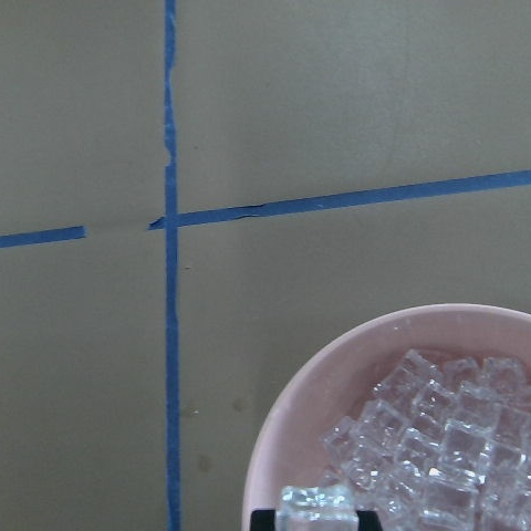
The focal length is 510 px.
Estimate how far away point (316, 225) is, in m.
0.369
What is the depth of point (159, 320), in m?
0.377
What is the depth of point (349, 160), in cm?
37.4
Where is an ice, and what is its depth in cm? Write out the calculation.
Position in the image: (308, 509)
Edge pixels: (279, 507), (354, 507)
Apparent size = 354 - 279 = 75 px
Actual size ≈ 2.2 cm
Depth = focal length · actual size / apparent size = 510 · 2.2 / 75 = 15.0 cm
